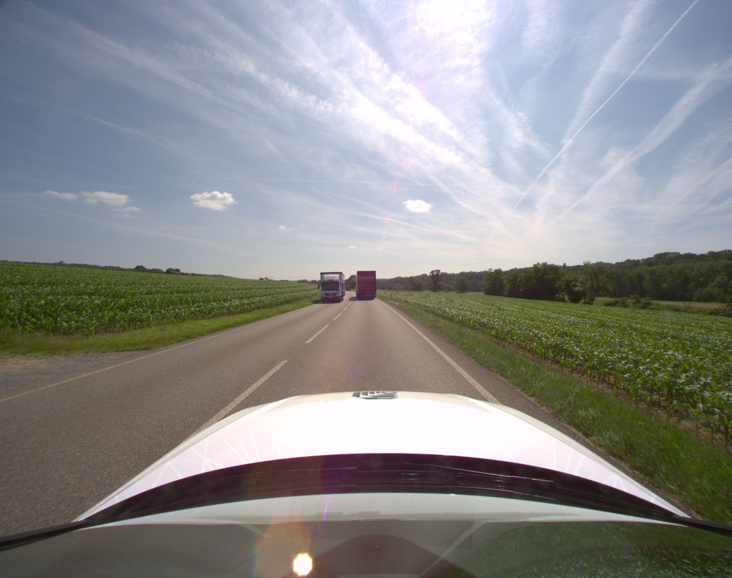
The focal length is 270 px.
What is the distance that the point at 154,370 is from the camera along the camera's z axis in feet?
17.9

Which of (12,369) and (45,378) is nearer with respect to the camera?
(45,378)

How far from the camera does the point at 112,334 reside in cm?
1044

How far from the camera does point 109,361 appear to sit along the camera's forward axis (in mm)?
6389

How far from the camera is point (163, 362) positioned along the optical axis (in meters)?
6.00

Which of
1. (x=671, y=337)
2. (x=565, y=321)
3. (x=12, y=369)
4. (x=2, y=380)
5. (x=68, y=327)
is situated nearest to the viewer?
(x=2, y=380)

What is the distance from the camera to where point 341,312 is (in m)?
18.1

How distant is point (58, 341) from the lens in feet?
25.1

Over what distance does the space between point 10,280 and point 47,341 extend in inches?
805

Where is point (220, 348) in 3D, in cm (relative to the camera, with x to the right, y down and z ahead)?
(-405, 163, 739)

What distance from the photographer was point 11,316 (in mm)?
9150

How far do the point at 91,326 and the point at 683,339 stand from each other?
2247cm

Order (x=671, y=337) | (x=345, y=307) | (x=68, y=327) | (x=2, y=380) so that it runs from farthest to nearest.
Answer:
(x=345, y=307), (x=671, y=337), (x=68, y=327), (x=2, y=380)

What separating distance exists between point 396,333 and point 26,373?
28.4 ft

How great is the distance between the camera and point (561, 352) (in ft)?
28.5

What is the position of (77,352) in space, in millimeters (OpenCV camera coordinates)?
(-7599, 1673, 7095)

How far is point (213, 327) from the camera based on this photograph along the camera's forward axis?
10.9 m

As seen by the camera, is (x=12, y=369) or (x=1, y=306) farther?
(x=1, y=306)

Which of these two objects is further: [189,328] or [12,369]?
[189,328]

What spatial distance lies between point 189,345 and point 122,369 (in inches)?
99.7

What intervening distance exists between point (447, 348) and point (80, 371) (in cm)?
790

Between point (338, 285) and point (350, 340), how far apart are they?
1007 inches

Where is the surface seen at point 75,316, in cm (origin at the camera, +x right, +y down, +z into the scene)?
(-1078, 105, 1000)
